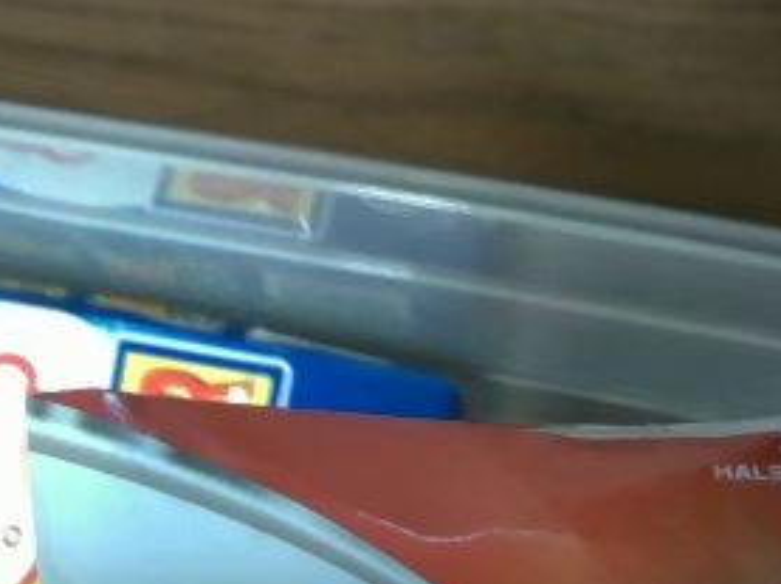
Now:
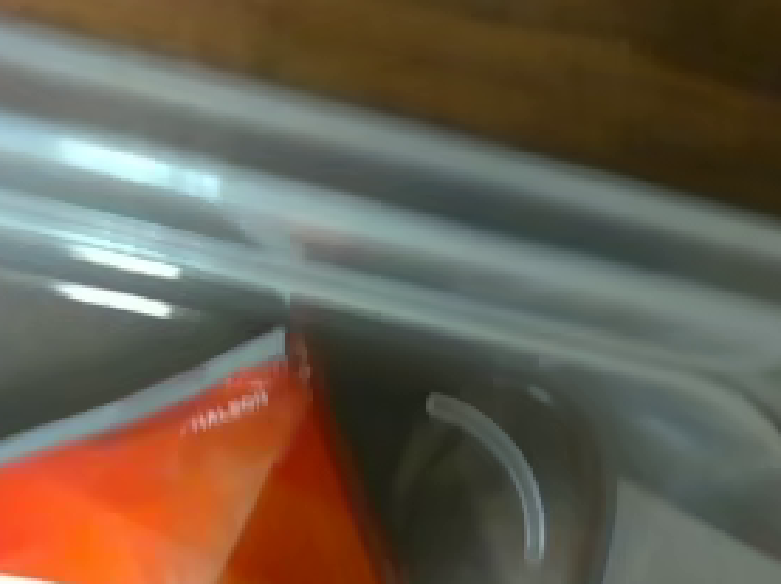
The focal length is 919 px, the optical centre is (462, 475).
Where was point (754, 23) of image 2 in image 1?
out of view
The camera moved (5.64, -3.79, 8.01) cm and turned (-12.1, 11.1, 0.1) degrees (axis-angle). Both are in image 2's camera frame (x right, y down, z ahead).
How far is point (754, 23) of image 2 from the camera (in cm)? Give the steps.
Same point in image 1: out of view, so can't triangulate
Estimated depth ≈ 14.1 cm
